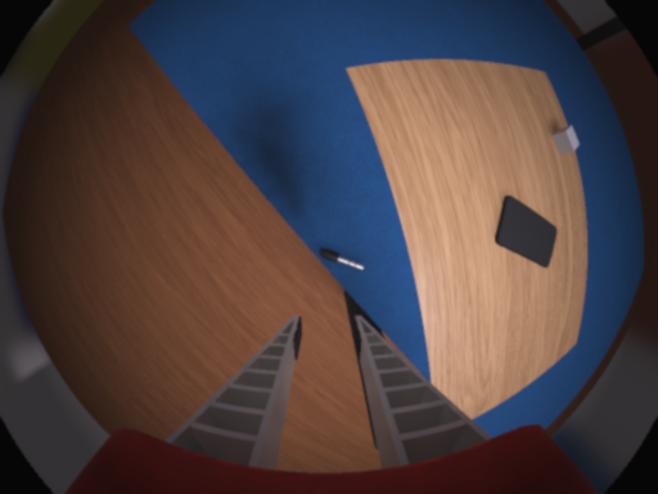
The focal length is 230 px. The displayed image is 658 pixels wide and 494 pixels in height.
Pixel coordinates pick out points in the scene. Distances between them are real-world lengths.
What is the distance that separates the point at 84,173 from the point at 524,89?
2.216 metres

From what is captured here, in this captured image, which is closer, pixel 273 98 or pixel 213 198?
pixel 273 98

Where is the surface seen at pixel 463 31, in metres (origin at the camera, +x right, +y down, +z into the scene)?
(0.212, -0.339, 0.201)

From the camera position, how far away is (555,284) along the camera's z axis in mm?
259

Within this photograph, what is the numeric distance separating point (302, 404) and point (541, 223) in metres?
1.388

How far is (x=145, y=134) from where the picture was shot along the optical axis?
35.39 inches

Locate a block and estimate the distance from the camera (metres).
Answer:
(563,142), 0.205 metres

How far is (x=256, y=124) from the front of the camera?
227mm

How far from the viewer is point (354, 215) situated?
0.242 m

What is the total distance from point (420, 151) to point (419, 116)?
0.147ft

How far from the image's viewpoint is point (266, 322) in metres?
1.044

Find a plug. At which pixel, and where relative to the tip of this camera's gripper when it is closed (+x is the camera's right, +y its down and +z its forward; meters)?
(337, 257), offset (0.010, -0.035, 0.108)

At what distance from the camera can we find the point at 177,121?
35.35 inches

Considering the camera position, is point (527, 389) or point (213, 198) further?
point (213, 198)

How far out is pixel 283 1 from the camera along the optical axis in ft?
0.642

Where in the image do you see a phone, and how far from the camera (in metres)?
[526,232], 0.238 metres

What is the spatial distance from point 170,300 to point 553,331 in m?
1.518

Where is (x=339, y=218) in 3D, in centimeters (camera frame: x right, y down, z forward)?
(1.2, -3.1, 24.3)

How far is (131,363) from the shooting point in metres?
1.104

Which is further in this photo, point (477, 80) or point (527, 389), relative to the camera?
point (527, 389)
